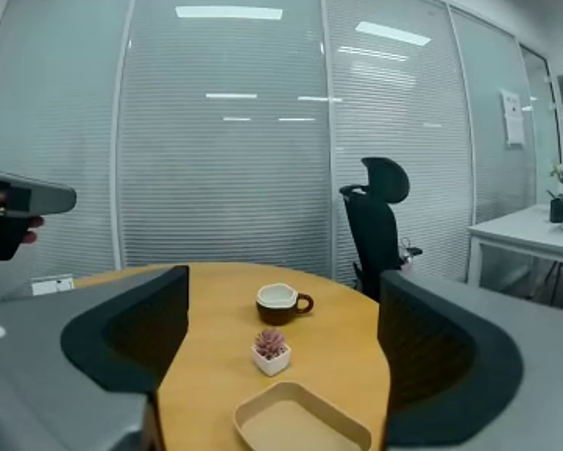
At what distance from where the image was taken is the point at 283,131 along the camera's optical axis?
104.5 cm

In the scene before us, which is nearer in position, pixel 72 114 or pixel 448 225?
pixel 72 114

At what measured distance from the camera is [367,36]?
3.238 feet

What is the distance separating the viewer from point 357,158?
112.4 centimetres

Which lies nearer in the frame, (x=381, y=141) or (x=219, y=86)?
(x=219, y=86)

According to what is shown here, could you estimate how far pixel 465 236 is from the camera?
1367mm

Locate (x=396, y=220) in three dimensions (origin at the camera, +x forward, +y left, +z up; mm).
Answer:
(1237, -631, 5)

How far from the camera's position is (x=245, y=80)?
961 millimetres

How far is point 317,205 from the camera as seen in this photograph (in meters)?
1.151

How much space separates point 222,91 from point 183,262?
2.751 feet

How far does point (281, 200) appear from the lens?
3.670ft

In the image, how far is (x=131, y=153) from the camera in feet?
3.153

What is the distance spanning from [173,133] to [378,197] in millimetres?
909

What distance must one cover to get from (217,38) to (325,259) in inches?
49.06

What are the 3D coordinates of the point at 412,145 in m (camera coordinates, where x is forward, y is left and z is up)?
(1.165, -0.742, 0.414)

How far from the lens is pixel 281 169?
1.085 metres

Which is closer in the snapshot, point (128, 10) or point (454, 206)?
point (128, 10)

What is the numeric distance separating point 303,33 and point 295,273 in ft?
3.750

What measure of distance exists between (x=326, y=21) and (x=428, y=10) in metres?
0.842

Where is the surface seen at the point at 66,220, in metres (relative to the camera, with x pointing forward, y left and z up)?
(0.965, 1.074, -0.043)

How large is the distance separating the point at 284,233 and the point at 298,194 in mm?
200
